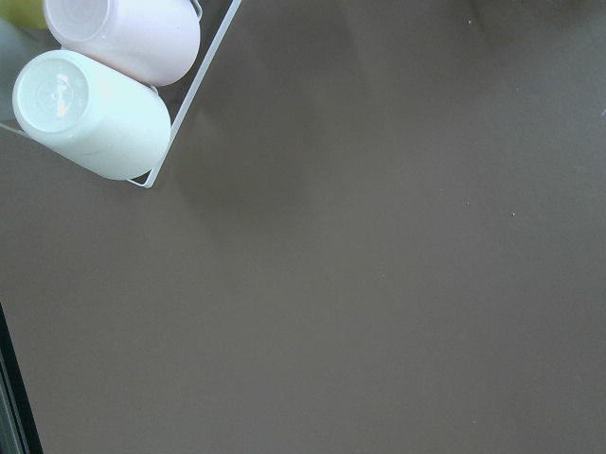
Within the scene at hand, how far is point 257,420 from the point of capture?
39.7cm

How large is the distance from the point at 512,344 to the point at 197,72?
379mm

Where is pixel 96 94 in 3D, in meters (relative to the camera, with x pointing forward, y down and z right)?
(0.257, -0.079, -0.121)

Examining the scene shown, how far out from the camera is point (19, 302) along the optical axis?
407 millimetres

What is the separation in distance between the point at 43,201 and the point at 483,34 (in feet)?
1.434

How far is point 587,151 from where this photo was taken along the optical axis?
1.305 feet

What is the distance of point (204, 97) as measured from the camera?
41.1 centimetres

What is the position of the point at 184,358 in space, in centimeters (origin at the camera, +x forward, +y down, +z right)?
(40.1, 11.8, -10.9)

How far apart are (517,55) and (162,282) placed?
1.270ft

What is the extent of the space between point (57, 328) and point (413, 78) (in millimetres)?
401

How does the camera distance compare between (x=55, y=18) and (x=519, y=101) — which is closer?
(x=55, y=18)

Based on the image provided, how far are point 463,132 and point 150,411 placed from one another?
1.254 ft

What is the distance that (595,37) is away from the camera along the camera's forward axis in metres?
0.402

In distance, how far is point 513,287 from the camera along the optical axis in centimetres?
39.5

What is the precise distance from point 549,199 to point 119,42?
36.8cm

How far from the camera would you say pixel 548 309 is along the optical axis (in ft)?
1.288

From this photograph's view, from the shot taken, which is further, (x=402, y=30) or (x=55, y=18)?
(x=402, y=30)

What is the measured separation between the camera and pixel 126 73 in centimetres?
29.3

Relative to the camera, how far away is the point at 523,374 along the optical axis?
1.283 ft

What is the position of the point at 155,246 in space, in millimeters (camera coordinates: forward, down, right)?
(406, 16, -136)
